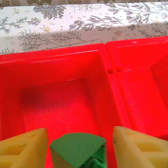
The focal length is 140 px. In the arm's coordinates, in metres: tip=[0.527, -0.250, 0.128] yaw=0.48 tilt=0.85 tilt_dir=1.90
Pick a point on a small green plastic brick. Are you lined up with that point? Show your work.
Small green plastic brick: pixel (78, 150)
Where the gripper would land if lowered vertically: (80, 134)
Offset right in the picture: about -0.003 m
Offset up in the picture: about -0.010 m
Picture right, in the arm's axes = (cos(yaw), sin(yaw)) = (cos(0.48), sin(0.48)) = (0.887, 0.462)
Picture up, in the arm's axes = (-sin(yaw), cos(yaw)) = (-0.462, 0.887)
Move = offset right * picture right + offset up * picture up = -0.003 * (0.887, 0.462) + (-0.010) * (-0.462, 0.887) = (0.002, -0.010) m
New position = tip + move = (0.527, -0.250) + (0.002, -0.010) = (0.529, -0.260) m
Distance to move = sqrt(0.002^2 + (-0.010)^2) = 0.010 m
Lined up (within 0.02 m)? 0.010 < 0.02, so yes
